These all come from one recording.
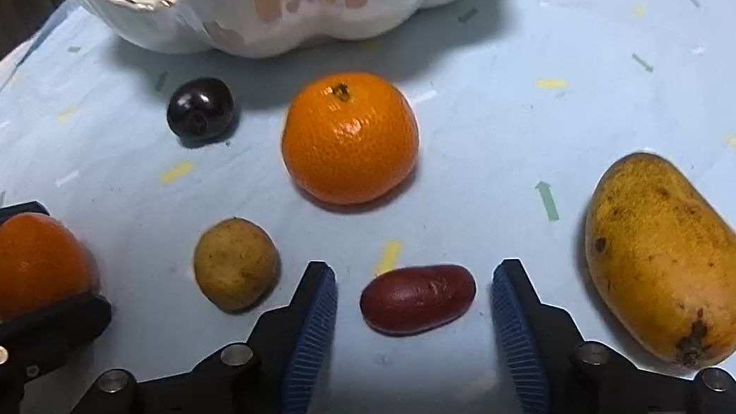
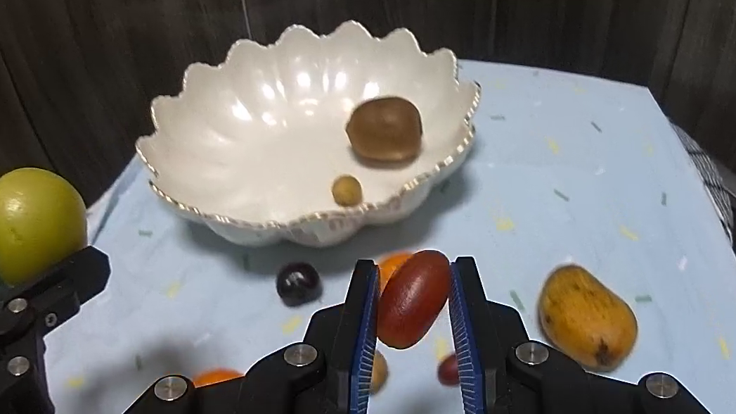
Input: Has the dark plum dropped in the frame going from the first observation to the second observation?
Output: yes
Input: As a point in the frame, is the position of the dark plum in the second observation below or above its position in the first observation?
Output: below
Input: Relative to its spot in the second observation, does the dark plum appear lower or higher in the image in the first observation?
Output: higher
